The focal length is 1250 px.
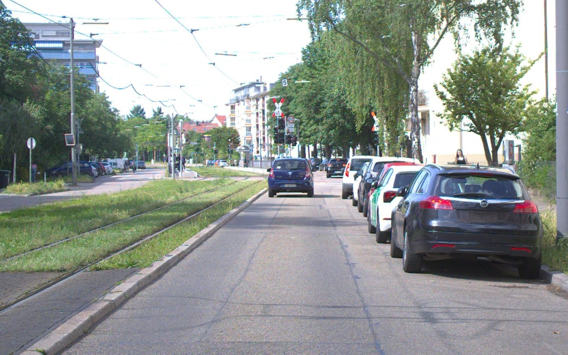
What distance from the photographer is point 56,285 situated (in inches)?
569

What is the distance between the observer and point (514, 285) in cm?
1543

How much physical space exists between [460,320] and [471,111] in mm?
49630

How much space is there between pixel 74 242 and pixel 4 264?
3861 millimetres

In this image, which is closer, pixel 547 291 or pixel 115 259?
pixel 547 291

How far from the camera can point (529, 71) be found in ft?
201

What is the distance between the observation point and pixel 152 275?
1466 cm

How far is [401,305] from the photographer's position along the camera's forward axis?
12.9 metres

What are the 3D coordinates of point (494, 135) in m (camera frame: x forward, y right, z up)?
(68.53, 11.53, 2.27)

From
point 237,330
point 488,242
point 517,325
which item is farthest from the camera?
point 488,242

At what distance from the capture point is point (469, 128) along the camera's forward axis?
68462 millimetres

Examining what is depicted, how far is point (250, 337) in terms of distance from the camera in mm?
10587

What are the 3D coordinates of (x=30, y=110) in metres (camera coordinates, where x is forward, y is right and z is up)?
(79.97, -16.19, 4.27)

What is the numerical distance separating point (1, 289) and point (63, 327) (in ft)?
12.3

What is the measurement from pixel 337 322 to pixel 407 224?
758cm

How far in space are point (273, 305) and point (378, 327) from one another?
1.66m

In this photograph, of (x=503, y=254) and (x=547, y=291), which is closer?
(x=547, y=291)

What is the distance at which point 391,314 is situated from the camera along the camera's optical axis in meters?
12.4

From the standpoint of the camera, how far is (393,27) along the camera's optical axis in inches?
1867

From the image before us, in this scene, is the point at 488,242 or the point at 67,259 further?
the point at 67,259

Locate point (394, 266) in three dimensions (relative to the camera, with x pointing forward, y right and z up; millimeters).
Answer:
(17413, 1541, -1227)

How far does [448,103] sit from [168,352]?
197 feet

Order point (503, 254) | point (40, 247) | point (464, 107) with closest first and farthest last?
point (503, 254) → point (40, 247) → point (464, 107)
